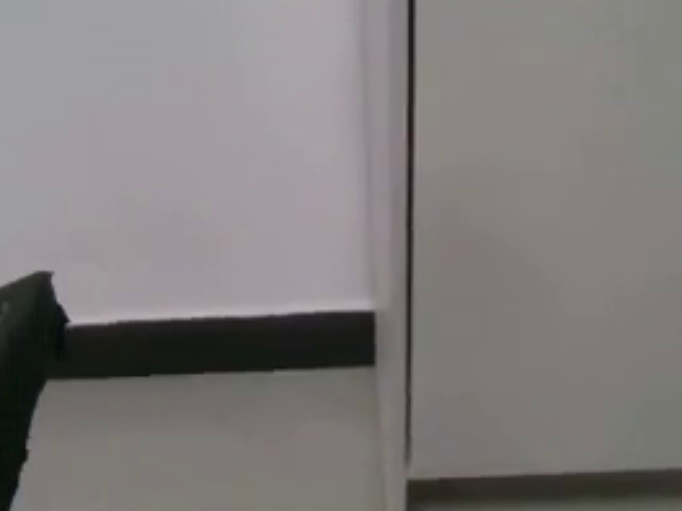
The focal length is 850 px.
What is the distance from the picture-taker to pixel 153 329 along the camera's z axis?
0.74 m

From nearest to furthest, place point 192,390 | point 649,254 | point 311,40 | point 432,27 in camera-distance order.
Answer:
point 432,27 → point 649,254 → point 311,40 → point 192,390

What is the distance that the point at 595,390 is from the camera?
501 millimetres

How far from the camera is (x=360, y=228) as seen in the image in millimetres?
701

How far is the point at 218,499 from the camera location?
66.9 centimetres

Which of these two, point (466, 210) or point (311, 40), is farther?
point (311, 40)

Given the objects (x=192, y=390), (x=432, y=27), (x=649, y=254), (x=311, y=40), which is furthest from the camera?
(x=192, y=390)

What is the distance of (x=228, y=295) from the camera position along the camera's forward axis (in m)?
0.73

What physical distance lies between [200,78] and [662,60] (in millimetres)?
346

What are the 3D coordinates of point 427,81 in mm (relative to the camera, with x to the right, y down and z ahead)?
(37, -75, 378)

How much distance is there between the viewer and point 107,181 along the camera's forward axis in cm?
66.8

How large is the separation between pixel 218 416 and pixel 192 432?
26 mm

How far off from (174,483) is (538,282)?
37.8 cm

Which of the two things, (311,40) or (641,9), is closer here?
(641,9)

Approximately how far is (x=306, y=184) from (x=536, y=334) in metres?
0.27

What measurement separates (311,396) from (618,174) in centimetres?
40.3

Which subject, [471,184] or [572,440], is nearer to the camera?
[471,184]

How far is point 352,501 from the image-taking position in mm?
667

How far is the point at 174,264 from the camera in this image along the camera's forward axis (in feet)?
2.34

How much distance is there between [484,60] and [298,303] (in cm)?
39.9

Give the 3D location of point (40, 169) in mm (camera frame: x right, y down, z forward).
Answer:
(-235, -67, 659)

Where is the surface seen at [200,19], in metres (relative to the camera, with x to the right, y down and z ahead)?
(-0.099, -0.163, 0.602)

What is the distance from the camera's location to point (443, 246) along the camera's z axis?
43.1cm
